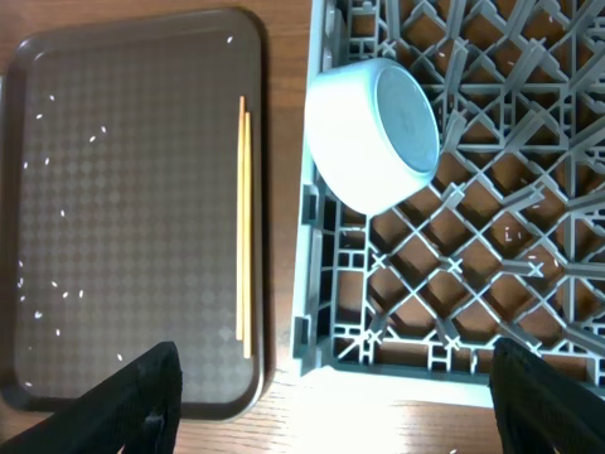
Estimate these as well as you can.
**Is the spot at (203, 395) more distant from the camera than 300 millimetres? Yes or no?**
Yes.

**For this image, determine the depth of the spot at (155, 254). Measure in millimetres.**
432

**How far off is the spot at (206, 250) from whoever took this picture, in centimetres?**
41.8

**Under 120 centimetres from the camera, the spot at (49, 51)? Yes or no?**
Yes.

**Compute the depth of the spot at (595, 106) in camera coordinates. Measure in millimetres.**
325

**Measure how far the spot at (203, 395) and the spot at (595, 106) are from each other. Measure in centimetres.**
44.4

